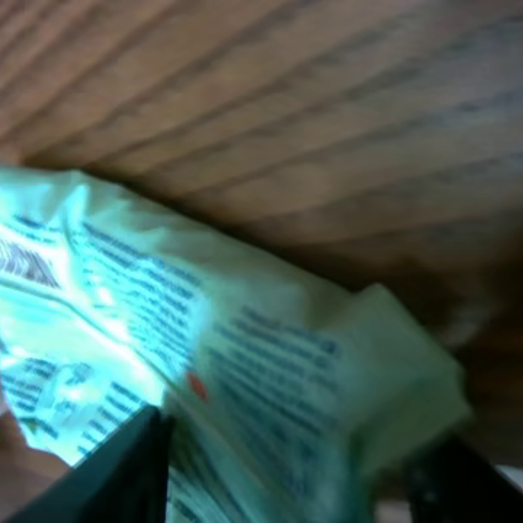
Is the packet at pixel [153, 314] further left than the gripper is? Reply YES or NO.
YES
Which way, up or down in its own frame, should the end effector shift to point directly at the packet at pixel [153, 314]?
It's up in the gripper's frame.
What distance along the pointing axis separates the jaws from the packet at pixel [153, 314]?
7 millimeters from the fingertips.
